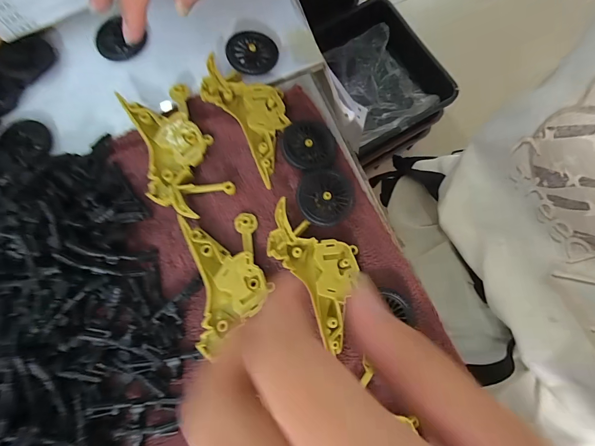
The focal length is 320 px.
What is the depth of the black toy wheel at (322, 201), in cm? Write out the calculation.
Edges: (296, 197), (355, 197)
Real size ~ 3.9 cm
Size in the image = 355 - 296 = 59 px
Depth = focal length * real size / size in the image = 320 * 3.9 / 59 = 21.2 cm
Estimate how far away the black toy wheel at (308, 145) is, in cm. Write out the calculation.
Edges: (280, 145), (336, 145)
Real size ~ 3.9 cm
Size in the image = 336 - 280 = 56 px
Depth = focal length * real size / size in the image = 320 * 3.9 / 56 = 22.3 cm
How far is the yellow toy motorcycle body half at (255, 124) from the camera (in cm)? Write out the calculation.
Edges: (211, 53), (270, 189)
Real size ~ 10.4 cm
Size in the image = sqrt((270 - 211)**2 + (189 - 53)**2) = 148 px
Depth = focal length * real size / size in the image = 320 * 10.4 / 148 = 22.5 cm
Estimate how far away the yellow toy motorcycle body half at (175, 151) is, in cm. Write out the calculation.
Edges: (137, 103), (191, 218)
Real size ~ 8.8 cm
Size in the image = sqrt((191 - 137)**2 + (218 - 103)**2) = 127 px
Depth = focal length * real size / size in the image = 320 * 8.8 / 127 = 22.2 cm
